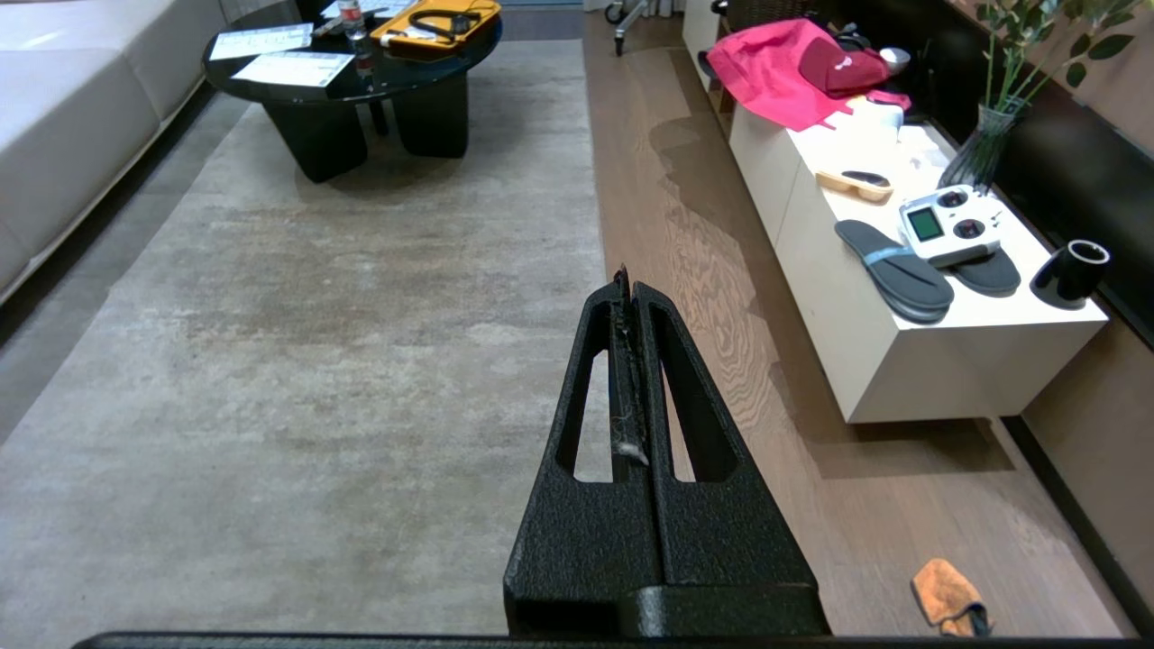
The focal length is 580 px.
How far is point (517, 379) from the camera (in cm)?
142.2
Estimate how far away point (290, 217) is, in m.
1.863
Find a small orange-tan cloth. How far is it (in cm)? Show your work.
Position in the image: (946, 596)
Edge pixels: (923, 615), (976, 588)
Span in pixels = sqrt((976 - 923)**2 + (615 - 588)**2) = 59 px
Actual span ~ 10.2 cm
Depth = focal length * actual span / span in pixels = 580 * 10.2 / 59 = 100.3 cm
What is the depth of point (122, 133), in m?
1.844
